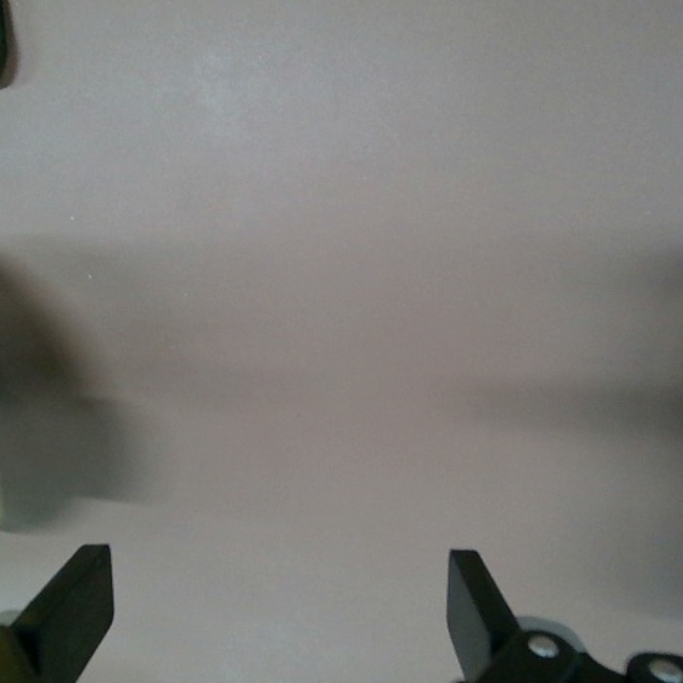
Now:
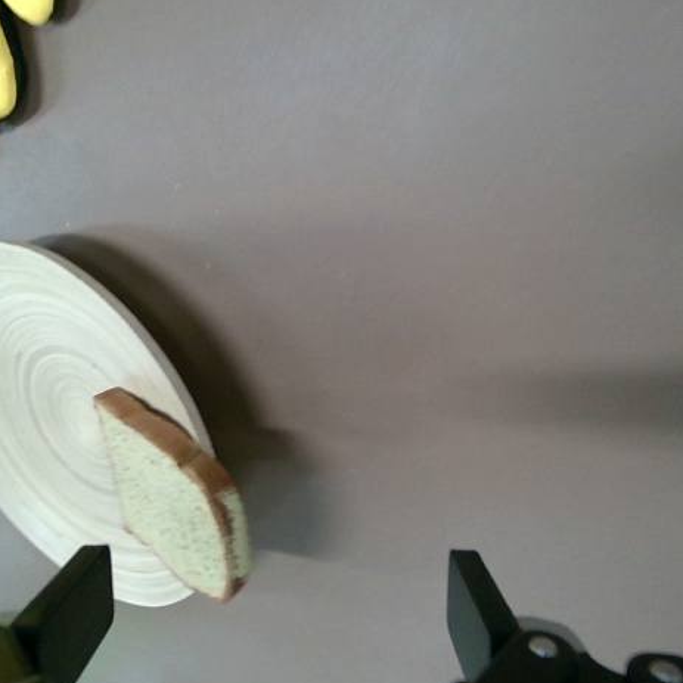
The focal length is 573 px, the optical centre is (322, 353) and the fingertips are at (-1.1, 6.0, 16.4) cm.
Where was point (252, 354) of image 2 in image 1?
[105, 342]
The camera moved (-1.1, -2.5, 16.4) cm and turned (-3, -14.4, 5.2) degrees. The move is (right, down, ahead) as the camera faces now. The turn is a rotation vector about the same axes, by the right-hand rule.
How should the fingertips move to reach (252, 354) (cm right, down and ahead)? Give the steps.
Match in image 1: (105, 342)
Lens distortion: small
Without the rotation = (105, 342) rotated by (3, 14.4, -5.2) degrees = (257, 326)
Shift in y = 326 - 354 = -28 px
Pixels from centre = 326 - 353 = -27 px
Depth = (focal length · move down - pixels from centre · move ahead) / shift = (573 · (-2.5) - (-27) · 16.4) / (-28) = (-1432.5 - (-442.8)) / (-28) = -989.7 / (-28) = 35.3 cm
Right of the camera = (x - centre x) · depth / focal length = (252 - 322) · 35.3 / 573 = -4.3 cm
Down from the camera = (y - centre y) · depth / focal length = (354 - 353) · 35.3 / 573 = 0.1 cm
Offset = (right, down, depth) - fingertips = (-4.3, 0.1, 35.3) - (-1.1, 6.0, 16.4) = (-3.2, -5.9, 18.9) cm
Would the fingertips close on that exact spot? no
